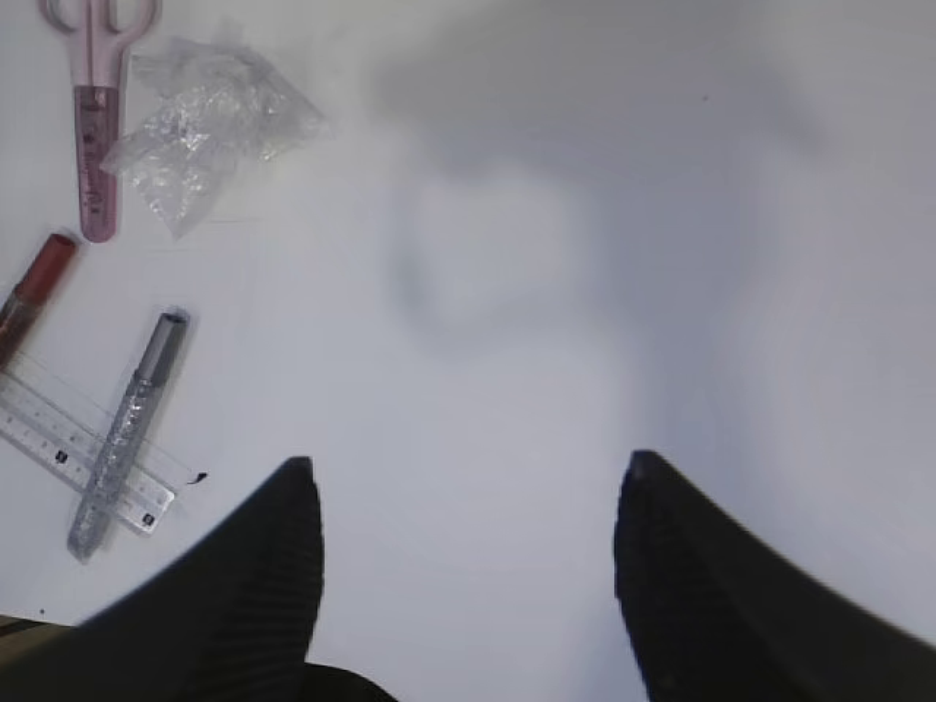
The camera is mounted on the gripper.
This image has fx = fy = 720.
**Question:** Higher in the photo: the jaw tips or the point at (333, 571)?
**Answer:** The jaw tips.

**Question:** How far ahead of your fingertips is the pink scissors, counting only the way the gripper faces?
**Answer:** 0.248 m.

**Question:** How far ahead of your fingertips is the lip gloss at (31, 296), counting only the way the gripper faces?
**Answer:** 0.213 m.

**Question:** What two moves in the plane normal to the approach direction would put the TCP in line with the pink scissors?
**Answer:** Left 0.158 m and up 0.053 m.

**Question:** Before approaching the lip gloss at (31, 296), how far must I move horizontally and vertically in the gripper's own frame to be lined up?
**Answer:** Left 0.194 m and down 0.053 m.

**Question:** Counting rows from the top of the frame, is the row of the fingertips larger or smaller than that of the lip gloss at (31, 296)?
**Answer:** Larger.

